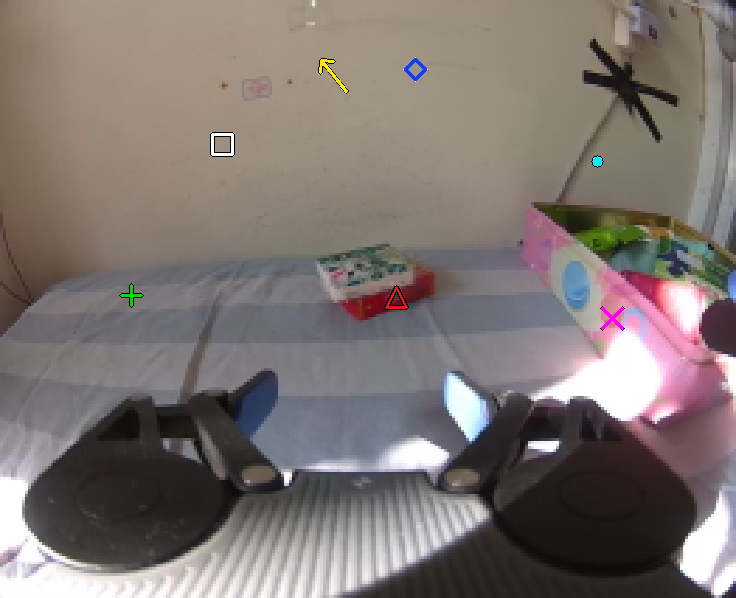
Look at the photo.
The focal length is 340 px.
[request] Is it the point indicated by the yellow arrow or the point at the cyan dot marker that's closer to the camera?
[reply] the point indicated by the yellow arrow
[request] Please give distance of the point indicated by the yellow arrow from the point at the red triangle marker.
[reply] 285 mm
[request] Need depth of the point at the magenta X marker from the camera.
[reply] 225 mm
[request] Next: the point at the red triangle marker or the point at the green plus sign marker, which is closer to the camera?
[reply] the point at the red triangle marker
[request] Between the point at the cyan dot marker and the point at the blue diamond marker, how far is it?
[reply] 303 mm
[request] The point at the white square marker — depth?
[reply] 373 mm
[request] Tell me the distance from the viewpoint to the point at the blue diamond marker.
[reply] 336 mm
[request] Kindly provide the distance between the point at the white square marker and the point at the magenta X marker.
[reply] 457 mm
